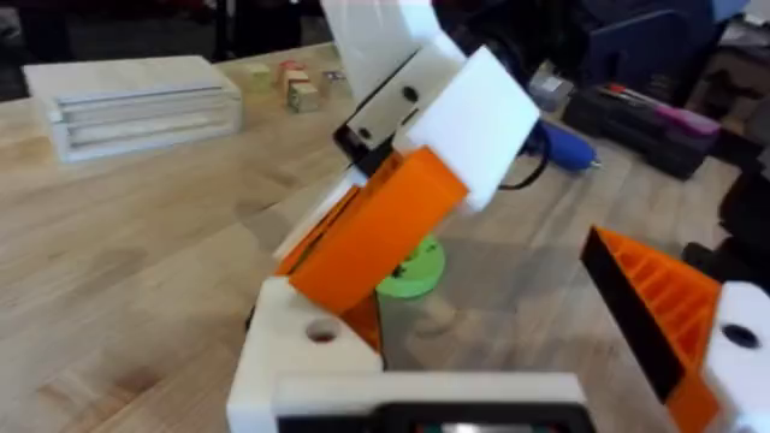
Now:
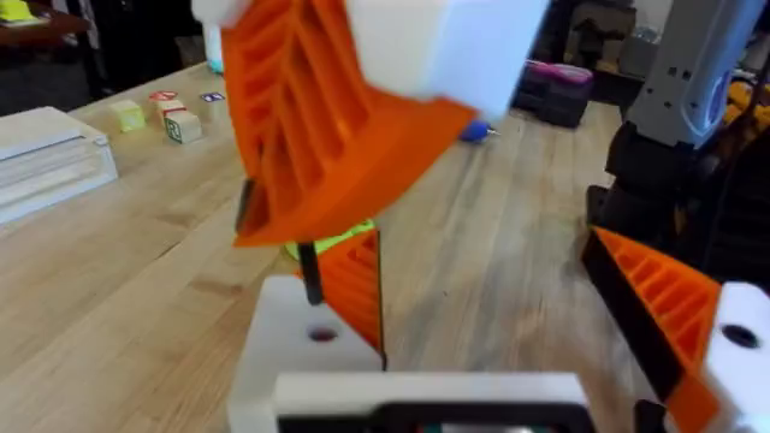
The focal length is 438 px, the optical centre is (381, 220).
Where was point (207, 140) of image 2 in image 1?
[321, 114]
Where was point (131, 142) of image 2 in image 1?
[255, 102]
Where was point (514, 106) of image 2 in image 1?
[624, 144]
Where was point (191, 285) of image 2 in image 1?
hidden
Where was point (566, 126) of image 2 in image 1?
[675, 176]
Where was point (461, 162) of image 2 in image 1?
[557, 188]
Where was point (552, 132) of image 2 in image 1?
[660, 179]
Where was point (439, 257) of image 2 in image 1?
[517, 275]
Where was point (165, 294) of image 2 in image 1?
[261, 242]
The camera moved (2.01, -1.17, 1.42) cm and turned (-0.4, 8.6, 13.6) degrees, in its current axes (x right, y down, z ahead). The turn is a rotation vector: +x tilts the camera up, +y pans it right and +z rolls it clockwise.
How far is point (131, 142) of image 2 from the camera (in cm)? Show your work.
In image 1: (255, 102)
Lens distortion: small
With the camera's turn undone = (255, 102) rotated by (0.4, -8.6, -13.6) degrees = (153, 134)
Shift in x = 153 − 131 = 22 px
Pixels from centre = 153 − 381 = -228 px
Depth = (focal length × move right − pixels from centre × move ahead) ÷ shift = (438 × 2.01 − (-228) × 1.42) ÷ 22 = (880.38 − (-323.76)) ÷ 22 = 1204.14 ÷ 22 = 54.7 cm
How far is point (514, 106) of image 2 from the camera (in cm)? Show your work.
In image 1: (624, 144)
Lens distortion: small
With the camera's turn undone = (624, 144) rotated by (0.4, -8.6, -13.6) degrees = (522, 102)
Shift in x = 522 − 514 = 8 px, too small to triangulate
Depth ≈ 79.6 cm
